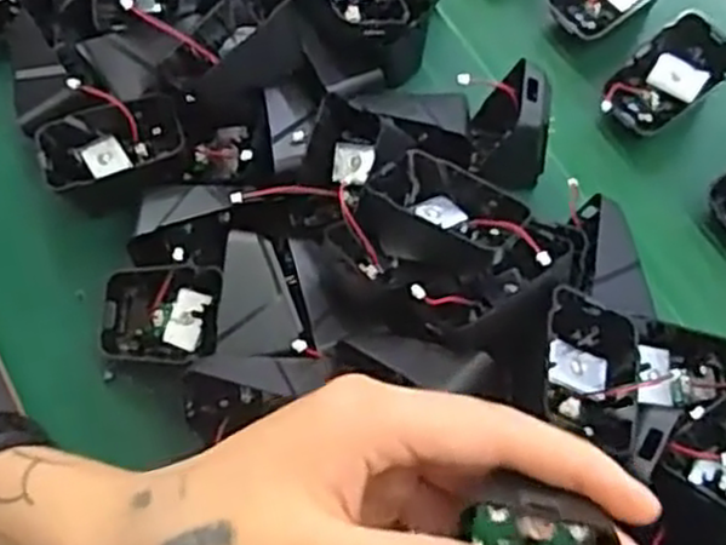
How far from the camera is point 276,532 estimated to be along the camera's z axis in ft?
0.76

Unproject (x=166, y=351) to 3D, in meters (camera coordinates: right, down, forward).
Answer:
(-0.093, 0.038, 0.424)

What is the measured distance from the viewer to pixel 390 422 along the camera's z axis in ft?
0.78

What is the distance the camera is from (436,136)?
1.413 ft

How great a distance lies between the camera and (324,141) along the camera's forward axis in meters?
0.43

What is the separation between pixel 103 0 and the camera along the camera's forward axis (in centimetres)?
46.2

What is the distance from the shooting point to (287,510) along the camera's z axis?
23.3cm

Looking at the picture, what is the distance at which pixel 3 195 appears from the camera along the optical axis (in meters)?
0.48

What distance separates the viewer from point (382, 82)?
466 mm

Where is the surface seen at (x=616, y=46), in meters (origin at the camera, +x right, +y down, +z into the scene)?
(0.150, -0.133, 0.515)

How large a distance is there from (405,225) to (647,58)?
0.592 feet

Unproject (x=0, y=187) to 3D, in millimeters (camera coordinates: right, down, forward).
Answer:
(-195, -46, 481)

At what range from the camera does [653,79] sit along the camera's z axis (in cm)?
48.2

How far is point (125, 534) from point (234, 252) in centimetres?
17.7
